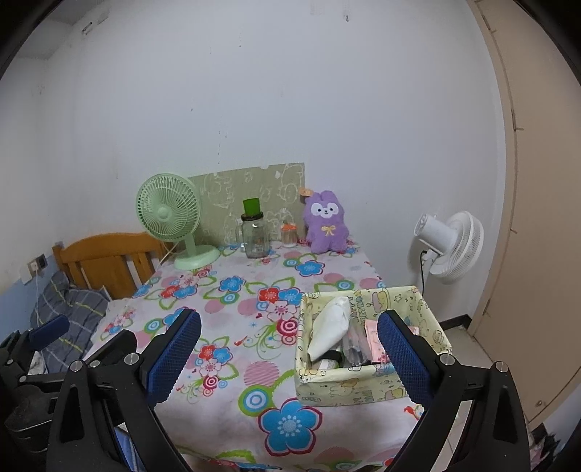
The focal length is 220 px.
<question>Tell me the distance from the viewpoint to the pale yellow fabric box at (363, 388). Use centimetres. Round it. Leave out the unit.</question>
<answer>22</answer>
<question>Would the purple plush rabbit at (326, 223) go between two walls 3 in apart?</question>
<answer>No.</answer>
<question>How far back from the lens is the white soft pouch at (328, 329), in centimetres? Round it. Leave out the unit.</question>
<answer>28</answer>
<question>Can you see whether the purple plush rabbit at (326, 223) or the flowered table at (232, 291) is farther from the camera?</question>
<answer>purple plush rabbit</answer>
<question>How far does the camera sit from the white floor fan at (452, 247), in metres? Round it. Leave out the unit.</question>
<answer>0.65</answer>
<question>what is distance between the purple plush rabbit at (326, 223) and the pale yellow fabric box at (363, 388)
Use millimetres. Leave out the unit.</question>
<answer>542</answer>
